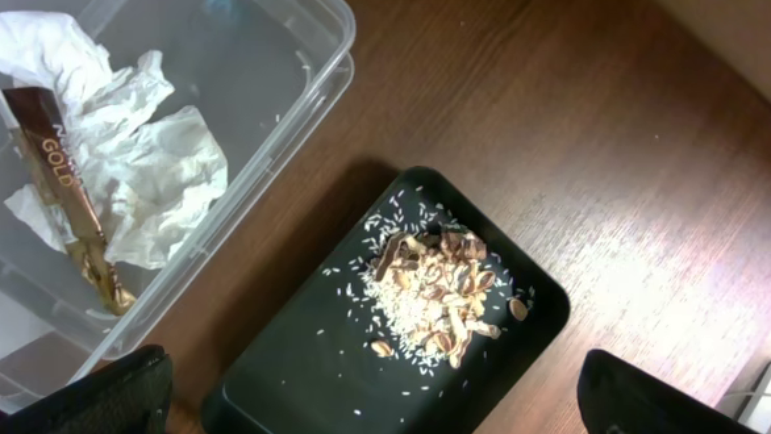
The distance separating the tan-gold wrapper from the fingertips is 30.8 centimeters.
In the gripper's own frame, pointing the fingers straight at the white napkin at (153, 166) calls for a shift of 16.9 centimeters left and 3.1 centimeters down.
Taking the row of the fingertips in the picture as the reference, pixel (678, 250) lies above it.
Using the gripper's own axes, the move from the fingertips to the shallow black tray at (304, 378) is 6.0 centimeters left, 21.2 centimeters down and 20.4 centimeters forward.
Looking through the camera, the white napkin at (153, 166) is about 32.4 centimeters away.
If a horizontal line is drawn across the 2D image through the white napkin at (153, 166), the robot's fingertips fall below it.
